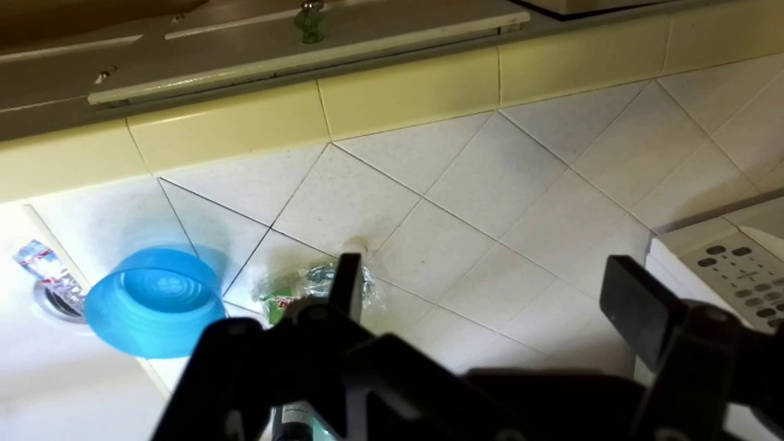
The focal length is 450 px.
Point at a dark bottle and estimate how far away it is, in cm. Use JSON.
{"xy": [292, 423], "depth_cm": 48.9}
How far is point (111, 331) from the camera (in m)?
0.425
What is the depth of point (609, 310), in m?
0.155
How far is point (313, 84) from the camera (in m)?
0.336
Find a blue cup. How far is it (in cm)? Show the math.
Location: (154, 304)
Edges: (115, 347), (200, 259)
Apparent size = √((200 - 115)² + (347 - 259)²) = 122 px
Physical size ≈ 11.8 cm
Depth = focal length × physical size / apparent size = 450 × 11.8 / 122 = 43.5 cm
